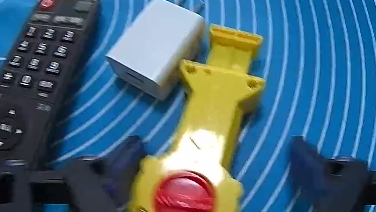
**Question:** What does the white charger at column 158, row 45 measure lengthwise? In cm, please.
**Answer:** Approx. 5.0 centimeters.

